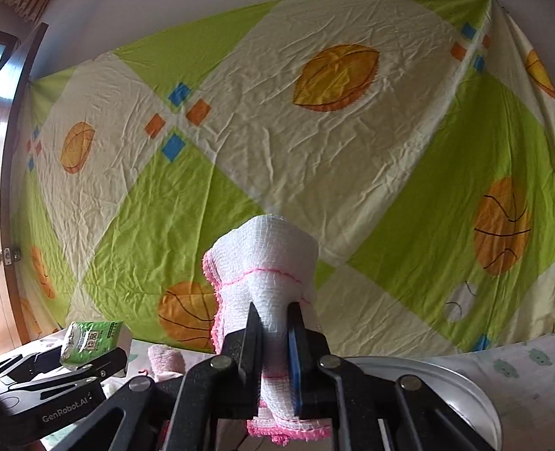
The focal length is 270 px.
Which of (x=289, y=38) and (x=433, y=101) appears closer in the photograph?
(x=433, y=101)

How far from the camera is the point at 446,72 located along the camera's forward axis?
1.058 feet

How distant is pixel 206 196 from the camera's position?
0.399 meters

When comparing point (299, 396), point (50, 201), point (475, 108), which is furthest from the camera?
point (50, 201)

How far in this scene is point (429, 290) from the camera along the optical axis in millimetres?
367

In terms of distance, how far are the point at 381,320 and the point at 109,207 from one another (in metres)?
0.540

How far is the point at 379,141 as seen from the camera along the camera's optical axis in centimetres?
35.5

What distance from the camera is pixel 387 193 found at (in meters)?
0.353

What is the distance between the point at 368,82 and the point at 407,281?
1.041ft

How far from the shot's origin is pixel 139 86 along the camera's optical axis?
0.424 m

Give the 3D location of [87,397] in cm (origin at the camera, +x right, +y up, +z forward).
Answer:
(-11.1, -9.8, 9.9)

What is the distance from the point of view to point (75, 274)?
0.485 m

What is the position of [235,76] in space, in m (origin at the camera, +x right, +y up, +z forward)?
(-0.068, 0.249, 0.386)

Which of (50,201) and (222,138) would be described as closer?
(222,138)

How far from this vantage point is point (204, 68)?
396mm

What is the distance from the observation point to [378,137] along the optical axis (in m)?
0.354

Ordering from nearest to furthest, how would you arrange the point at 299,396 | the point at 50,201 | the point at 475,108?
the point at 299,396
the point at 475,108
the point at 50,201

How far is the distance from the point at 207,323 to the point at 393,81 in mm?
507

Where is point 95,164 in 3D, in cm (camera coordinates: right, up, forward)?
(-38.1, 13.5, 45.0)

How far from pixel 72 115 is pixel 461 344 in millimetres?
978

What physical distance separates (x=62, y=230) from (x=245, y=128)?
1.653ft

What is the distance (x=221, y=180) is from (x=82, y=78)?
527 mm
